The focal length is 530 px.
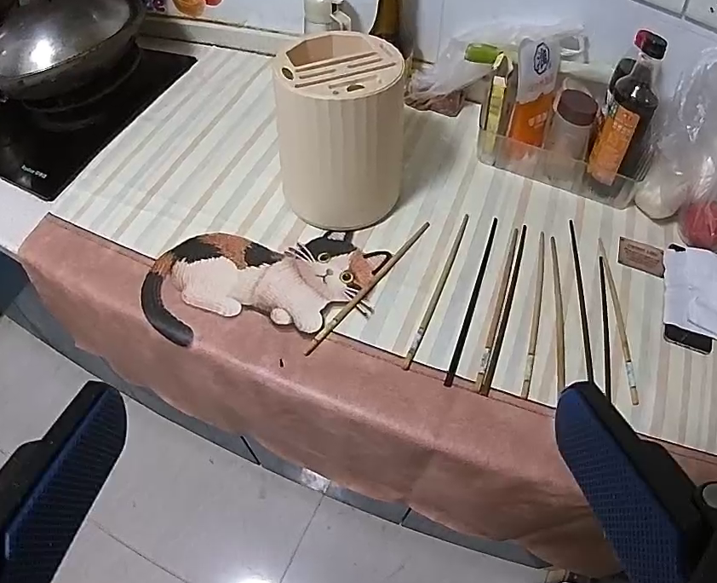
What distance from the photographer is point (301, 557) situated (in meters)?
1.10

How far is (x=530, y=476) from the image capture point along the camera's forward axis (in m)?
0.48

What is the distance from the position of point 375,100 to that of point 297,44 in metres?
0.13

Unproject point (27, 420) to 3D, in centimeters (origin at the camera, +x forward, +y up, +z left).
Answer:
(124.5, -39.7, 93.4)

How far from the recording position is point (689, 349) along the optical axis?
0.54 meters

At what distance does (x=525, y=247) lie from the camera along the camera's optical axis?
2.071ft

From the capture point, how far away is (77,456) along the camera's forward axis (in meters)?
0.09

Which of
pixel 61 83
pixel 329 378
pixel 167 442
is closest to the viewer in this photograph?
pixel 329 378

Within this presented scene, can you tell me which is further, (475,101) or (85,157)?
(475,101)

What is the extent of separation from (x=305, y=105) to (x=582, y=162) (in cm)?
39.5

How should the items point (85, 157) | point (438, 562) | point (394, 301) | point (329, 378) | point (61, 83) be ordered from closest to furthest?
1. point (329, 378)
2. point (394, 301)
3. point (61, 83)
4. point (85, 157)
5. point (438, 562)

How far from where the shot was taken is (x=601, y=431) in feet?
0.31

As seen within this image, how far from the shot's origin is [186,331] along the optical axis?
56.0 centimetres

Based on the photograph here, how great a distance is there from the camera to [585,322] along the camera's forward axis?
56.8cm

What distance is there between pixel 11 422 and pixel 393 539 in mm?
1097

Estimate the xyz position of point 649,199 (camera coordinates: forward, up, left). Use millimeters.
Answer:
(628, 115, -400)

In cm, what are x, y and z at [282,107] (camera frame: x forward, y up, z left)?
(52.4, 19.4, 8.1)

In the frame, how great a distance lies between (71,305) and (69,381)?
33.58 inches

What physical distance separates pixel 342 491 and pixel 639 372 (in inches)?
31.06

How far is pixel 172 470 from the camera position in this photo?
1190 mm

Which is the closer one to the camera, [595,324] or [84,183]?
[595,324]

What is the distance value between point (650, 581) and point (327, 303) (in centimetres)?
52.2

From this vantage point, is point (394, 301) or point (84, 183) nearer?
point (394, 301)
